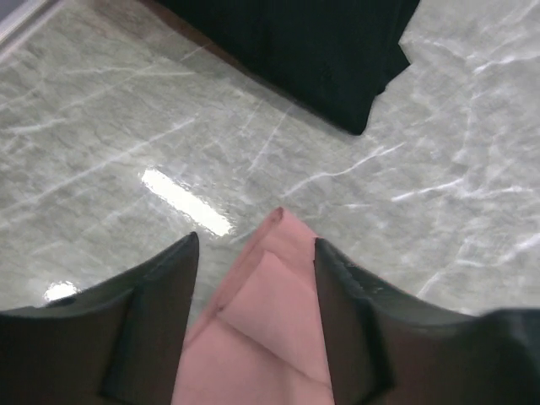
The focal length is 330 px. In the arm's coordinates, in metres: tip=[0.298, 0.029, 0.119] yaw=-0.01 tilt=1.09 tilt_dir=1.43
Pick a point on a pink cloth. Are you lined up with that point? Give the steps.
Pink cloth: at (254, 348)
Spot straight below the gripper: (225, 254)
Gap right in the image ≈ 0.024 m
Gap up in the image ≈ -0.069 m
Image right, in the arm's axes = (cos(yaw), sin(yaw)) = (cos(-0.01), sin(-0.01)) = (1.000, -0.010)
Image up, in the arm's axes = (-sin(yaw), cos(yaw)) = (0.010, 1.000)
Move = gap right * image right + gap up * image up = 0.024 * (1.000, -0.010) + (-0.069) * (0.010, 1.000) = (0.023, -0.069) m
Goal = tip + move = (0.298, 0.029) + (0.023, -0.069) = (0.321, -0.040) m
Distance to move = sqrt(0.023^2 + (-0.069)^2) = 0.073 m
Lined up (within 0.02 m)? 0.073 >= 0.02, so no
